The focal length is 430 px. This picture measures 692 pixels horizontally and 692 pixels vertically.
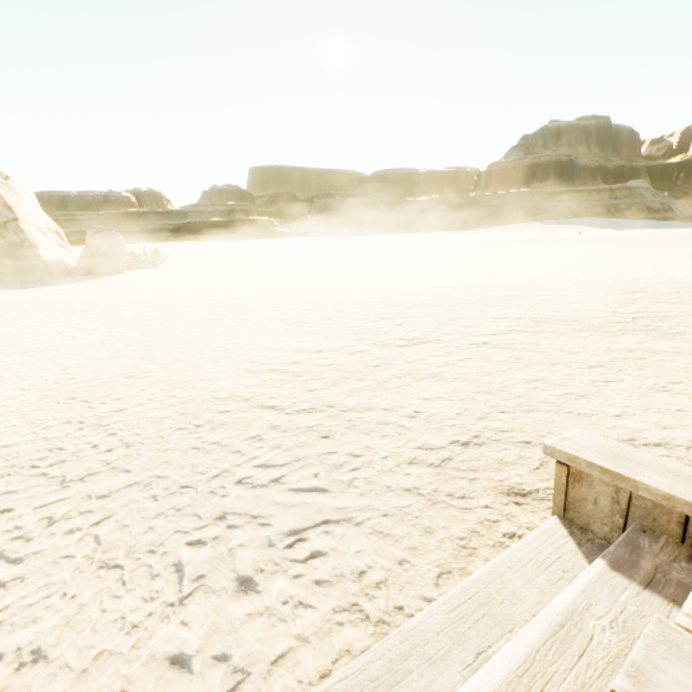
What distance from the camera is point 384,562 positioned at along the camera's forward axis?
1.62 m

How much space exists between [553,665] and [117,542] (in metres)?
1.73

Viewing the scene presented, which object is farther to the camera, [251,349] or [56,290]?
[56,290]

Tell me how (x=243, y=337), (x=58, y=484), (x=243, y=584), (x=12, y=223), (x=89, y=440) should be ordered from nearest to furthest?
(x=243, y=584) < (x=58, y=484) < (x=89, y=440) < (x=243, y=337) < (x=12, y=223)

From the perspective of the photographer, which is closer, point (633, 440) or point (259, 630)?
point (259, 630)

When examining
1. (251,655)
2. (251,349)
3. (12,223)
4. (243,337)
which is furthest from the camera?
(12,223)

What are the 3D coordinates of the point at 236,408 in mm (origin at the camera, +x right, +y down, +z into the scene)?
(-806, 474, 3246)

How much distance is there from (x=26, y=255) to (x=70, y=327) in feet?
34.4

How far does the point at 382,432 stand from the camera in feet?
8.88

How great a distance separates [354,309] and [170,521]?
5.45 metres

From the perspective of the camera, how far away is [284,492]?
2.13 m

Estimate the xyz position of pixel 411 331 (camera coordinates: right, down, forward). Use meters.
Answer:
(0.83, -0.17, 5.37)

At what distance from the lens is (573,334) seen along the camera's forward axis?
4825 mm

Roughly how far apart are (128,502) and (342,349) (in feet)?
9.41

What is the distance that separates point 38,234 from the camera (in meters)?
15.6

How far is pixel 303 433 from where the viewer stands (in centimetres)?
276

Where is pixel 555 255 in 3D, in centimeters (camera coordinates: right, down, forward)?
(867, -369, 1730)

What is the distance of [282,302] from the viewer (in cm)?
823

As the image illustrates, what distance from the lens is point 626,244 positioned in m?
23.1

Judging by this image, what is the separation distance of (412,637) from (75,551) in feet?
4.83

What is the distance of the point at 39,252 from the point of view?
48.9 ft

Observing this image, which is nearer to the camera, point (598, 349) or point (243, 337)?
point (598, 349)

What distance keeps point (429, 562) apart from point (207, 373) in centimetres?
306
